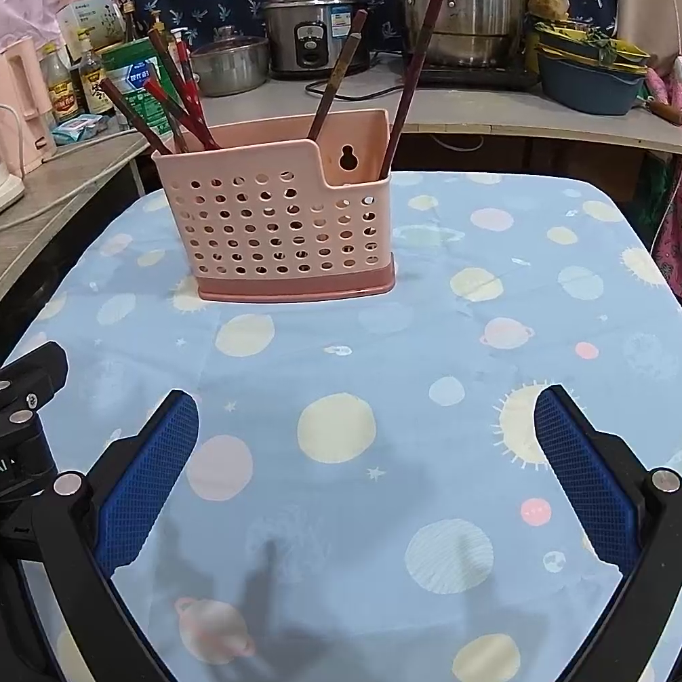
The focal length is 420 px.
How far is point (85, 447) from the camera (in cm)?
25.1
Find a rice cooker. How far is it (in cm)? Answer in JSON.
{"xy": [310, 7], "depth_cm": 76.0}
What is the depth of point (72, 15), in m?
0.747
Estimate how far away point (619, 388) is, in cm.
26.5
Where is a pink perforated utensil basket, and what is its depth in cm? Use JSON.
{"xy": [280, 215], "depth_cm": 31.8}
